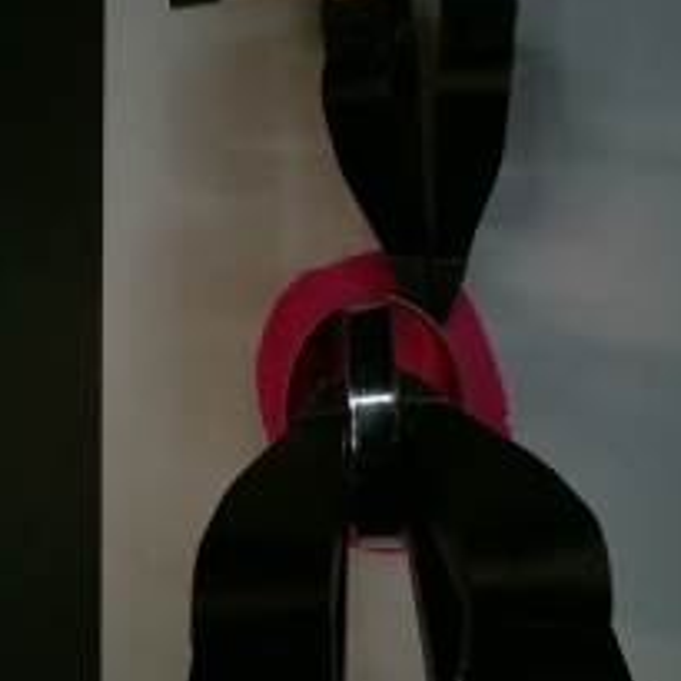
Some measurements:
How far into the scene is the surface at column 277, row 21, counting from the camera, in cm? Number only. 20.9
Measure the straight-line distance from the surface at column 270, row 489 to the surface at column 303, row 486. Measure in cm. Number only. 0.5
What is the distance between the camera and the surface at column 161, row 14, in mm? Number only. 216
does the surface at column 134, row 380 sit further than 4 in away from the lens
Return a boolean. True
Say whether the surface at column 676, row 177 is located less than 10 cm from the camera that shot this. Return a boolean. False
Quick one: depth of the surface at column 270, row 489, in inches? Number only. 3.4
